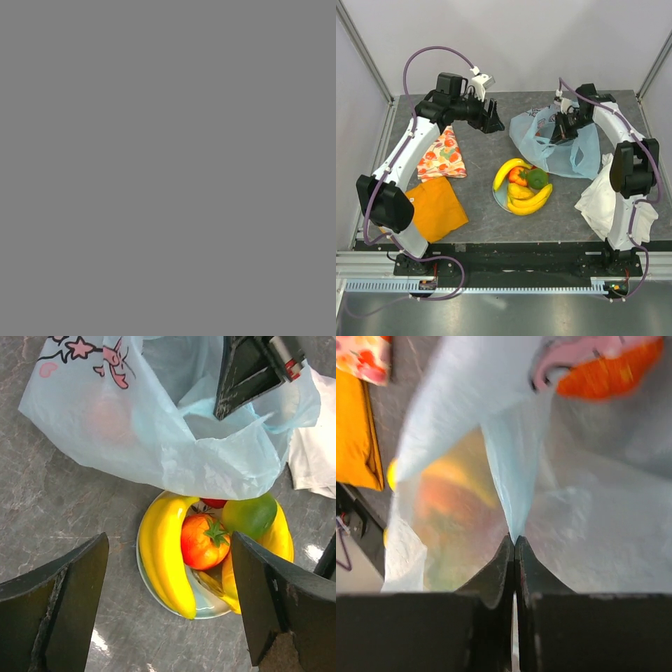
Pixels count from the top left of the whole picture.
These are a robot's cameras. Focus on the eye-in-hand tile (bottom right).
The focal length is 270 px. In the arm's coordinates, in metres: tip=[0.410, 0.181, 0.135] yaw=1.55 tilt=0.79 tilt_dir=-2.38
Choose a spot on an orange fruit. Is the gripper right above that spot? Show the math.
Orange fruit: pixel (605, 374)
Spot straight below the gripper: (598, 489)
Gap right in the picture: about 0.011 m
Gap up in the picture: about 0.090 m
Picture right, in the arm's axes = (cos(yaw), sin(yaw)) = (cos(1.55), sin(1.55)) = (0.021, 1.000)
Picture up, in the arm's axes = (-sin(yaw), cos(yaw)) = (-1.000, 0.021)
Move = gap right * picture right + gap up * picture up = 0.011 * (0.021, 1.000) + 0.090 * (-1.000, 0.021) = (-0.090, 0.013) m
New position = tip + move = (0.410, 0.181) + (-0.090, 0.013) = (0.320, 0.194) m
Distance to move = sqrt((-0.090)^2 + 0.013^2) = 0.091 m
Lined up (within 0.02 m)? 0.091 >= 0.02, so no
